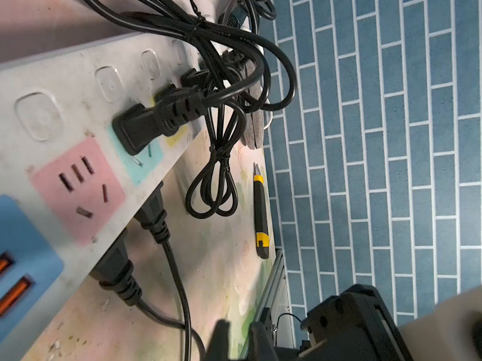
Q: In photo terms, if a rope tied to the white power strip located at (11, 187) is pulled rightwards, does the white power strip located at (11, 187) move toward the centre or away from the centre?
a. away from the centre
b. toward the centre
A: b
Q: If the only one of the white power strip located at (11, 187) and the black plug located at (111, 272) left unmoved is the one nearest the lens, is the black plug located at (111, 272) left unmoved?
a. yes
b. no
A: b
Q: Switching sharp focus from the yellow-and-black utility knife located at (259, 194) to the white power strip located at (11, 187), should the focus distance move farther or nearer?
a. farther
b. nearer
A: b
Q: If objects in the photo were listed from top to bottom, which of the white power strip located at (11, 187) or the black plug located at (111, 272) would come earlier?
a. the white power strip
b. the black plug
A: a
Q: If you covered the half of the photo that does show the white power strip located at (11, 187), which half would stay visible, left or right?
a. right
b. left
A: a
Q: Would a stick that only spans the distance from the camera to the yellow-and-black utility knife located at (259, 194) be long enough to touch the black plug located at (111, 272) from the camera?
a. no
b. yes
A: b
